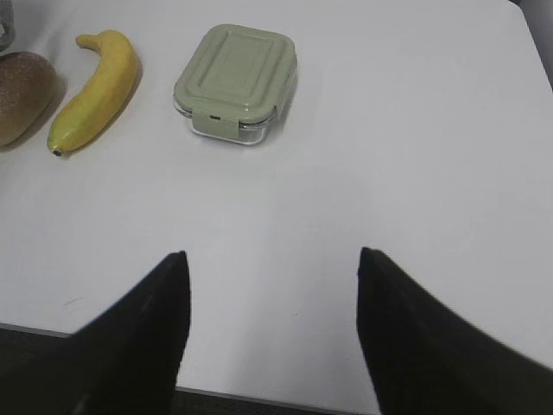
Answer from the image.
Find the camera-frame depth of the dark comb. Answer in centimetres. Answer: I can't answer that: there isn't a dark comb in the photo.
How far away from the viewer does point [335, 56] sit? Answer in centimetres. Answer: Approx. 54.4 cm
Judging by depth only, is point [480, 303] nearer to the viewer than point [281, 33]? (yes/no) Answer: Yes
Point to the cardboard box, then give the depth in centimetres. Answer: The camera can't see the cardboard box from here.
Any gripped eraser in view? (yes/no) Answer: No
